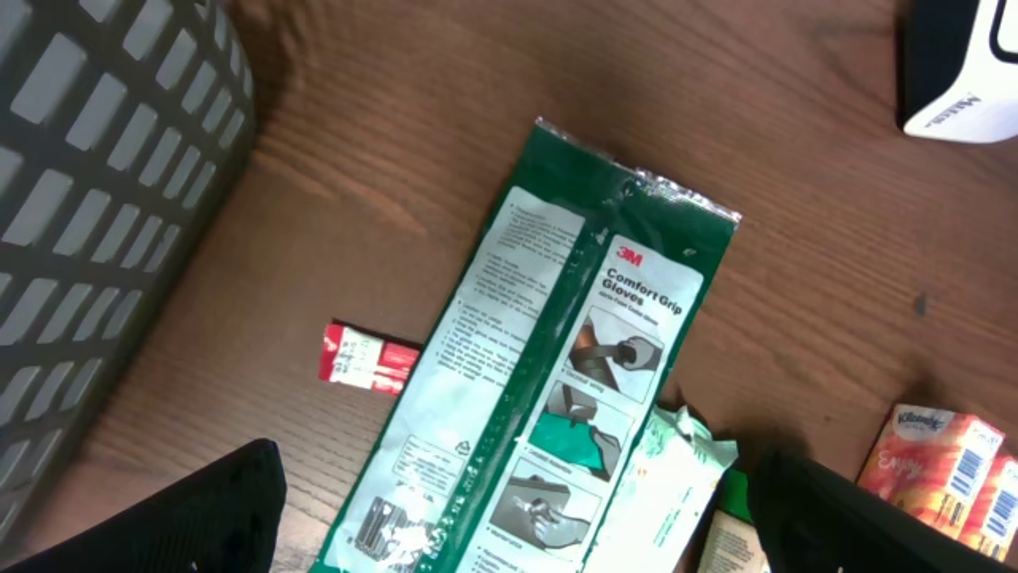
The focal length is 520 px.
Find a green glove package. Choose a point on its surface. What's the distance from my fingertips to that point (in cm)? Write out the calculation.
Where the fingertips would meet: pixel (507, 470), depth ≈ 9.5 cm
Green glove package: pixel (485, 486), depth ≈ 28.4 cm
Forward = object depth − fingertip depth = 28.4 − 9.5 = 18.9 cm
Right of the fingertips ≈ -1.4 cm
Down from the fingertips ≈ 7.6 cm
Distance = √(forward² + right² + down²) = √(18.9² + (-1.4)² + 7.6²) = 20.4 cm
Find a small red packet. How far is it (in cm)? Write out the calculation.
Location: (369, 360)
Edges: (323, 349), (410, 371)
Span in pixels = √((410 − 323)² + (371 − 349)²) = 90 px
True span ≈ 5.2 cm
Distance = focal length × true span / span in pixels = 520 × 5.2 / 90 = 30.0 cm
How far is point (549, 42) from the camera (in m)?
0.348
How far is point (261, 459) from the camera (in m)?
0.090
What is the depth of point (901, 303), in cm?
35.7
